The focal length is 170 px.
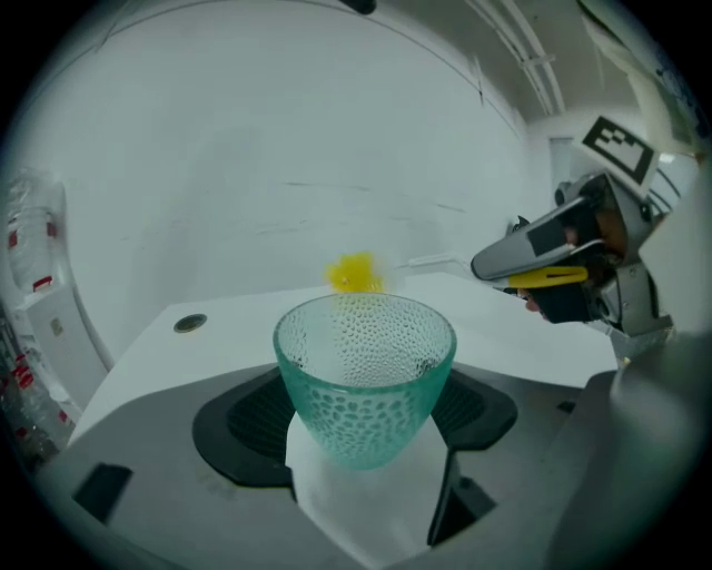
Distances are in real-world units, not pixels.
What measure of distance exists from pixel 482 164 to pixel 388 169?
82.1 centimetres

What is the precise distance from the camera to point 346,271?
223 mm

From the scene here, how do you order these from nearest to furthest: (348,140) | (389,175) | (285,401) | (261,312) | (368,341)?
(285,401) → (368,341) → (261,312) → (348,140) → (389,175)

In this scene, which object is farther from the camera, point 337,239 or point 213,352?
point 337,239

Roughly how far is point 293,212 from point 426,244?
0.637 meters

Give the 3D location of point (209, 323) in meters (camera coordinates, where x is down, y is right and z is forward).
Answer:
(0.074, -0.270, 0.239)

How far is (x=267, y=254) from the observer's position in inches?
20.71

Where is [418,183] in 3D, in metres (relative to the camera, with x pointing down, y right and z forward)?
(-0.462, 0.275, 0.692)

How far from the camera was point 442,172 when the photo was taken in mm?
729

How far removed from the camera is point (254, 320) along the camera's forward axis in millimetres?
269

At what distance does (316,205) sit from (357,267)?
440 millimetres

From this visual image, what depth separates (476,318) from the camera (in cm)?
29.6

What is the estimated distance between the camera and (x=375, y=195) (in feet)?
2.056

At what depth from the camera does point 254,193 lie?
45.1 cm

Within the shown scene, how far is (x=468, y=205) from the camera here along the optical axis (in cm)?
88.2

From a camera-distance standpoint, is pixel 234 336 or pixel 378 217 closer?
pixel 234 336

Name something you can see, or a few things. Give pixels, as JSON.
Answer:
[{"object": "dimpled teal cup", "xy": [366, 380]}]

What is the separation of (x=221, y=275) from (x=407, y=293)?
0.594 m
